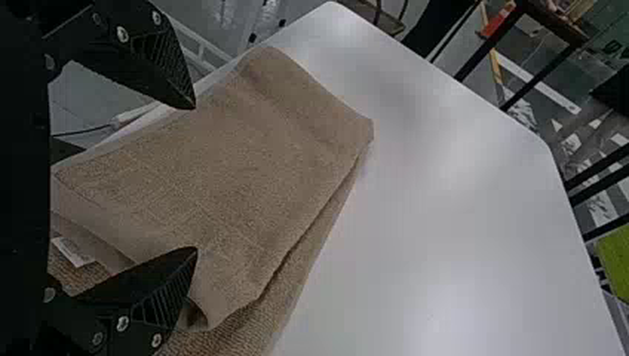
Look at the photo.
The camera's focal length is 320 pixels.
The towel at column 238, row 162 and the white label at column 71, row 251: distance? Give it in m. 0.140 metres.
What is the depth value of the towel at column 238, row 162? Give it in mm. 299 millimetres.
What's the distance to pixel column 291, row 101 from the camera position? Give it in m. 0.365 metres.
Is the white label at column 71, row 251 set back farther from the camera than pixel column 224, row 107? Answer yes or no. No.
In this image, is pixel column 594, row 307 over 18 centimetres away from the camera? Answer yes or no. Yes.
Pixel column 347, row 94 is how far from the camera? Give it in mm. 481 millimetres.
